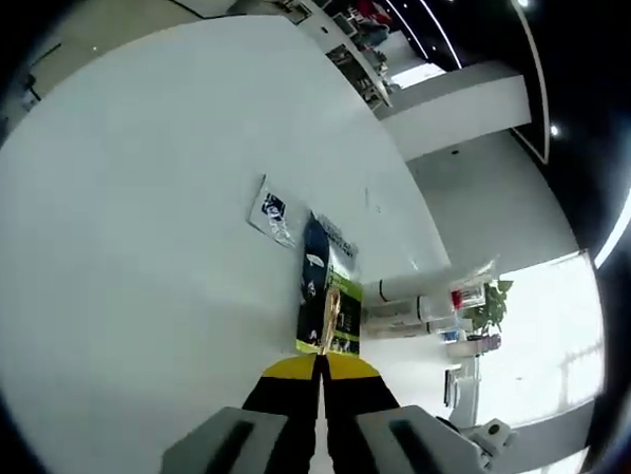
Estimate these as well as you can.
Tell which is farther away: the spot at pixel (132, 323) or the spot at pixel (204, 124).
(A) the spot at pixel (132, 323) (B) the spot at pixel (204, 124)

B

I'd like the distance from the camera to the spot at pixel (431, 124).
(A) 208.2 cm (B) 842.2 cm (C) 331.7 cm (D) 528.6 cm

A

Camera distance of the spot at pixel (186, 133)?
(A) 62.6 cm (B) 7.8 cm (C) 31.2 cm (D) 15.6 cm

D

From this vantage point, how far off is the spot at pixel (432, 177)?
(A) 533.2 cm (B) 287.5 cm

B

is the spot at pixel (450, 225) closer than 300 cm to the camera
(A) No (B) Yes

B

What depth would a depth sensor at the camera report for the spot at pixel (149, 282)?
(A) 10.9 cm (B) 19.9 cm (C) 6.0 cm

A

